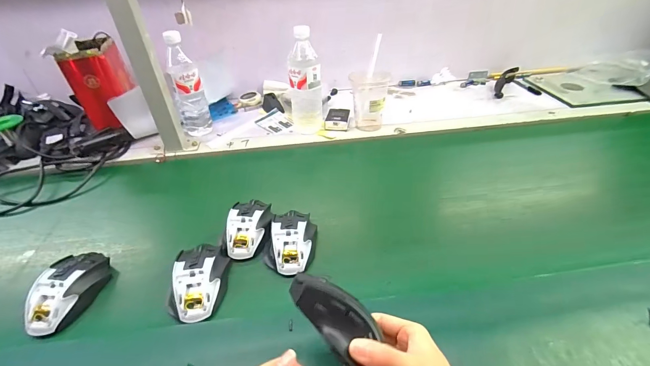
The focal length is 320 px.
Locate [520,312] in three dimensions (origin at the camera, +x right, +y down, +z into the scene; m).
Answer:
(0.247, 0.164, 0.406)

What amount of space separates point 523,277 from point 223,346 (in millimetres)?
400

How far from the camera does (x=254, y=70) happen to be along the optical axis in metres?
0.88

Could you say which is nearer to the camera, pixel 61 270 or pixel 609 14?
pixel 61 270

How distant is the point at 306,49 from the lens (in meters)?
0.65

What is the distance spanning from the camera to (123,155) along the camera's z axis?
0.70m

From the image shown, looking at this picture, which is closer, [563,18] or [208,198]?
[208,198]

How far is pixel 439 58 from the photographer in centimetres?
91.7

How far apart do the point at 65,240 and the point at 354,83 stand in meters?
0.61

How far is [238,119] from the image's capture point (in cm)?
82.4

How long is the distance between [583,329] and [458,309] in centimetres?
13.5

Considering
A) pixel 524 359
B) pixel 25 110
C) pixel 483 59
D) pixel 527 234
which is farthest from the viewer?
pixel 483 59

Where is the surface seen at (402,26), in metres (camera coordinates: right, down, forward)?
(0.205, -0.412, 0.848)

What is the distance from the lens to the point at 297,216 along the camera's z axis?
50.4cm

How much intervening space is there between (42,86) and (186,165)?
1.436 ft

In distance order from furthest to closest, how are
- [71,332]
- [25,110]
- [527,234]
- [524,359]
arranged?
[25,110] > [527,234] > [71,332] > [524,359]

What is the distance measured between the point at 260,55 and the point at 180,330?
0.71 meters

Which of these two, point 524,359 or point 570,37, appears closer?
point 524,359

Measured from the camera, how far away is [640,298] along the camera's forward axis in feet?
1.33

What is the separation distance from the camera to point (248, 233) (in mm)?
483

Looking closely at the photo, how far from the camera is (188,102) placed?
70.7cm

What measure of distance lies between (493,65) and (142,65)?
0.92 meters

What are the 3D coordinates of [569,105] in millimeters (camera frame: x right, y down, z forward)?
(616, -194, 810)
